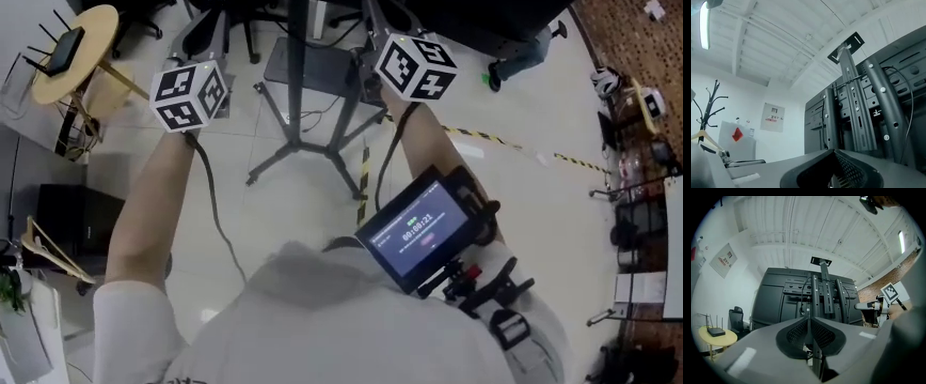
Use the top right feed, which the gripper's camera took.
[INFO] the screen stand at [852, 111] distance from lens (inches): 10.0
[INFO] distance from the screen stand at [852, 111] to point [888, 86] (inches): 5.7
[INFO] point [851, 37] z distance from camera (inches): 16.9
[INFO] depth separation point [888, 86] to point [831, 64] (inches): 67.9
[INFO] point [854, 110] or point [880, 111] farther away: point [854, 110]
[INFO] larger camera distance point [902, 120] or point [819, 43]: point [819, 43]
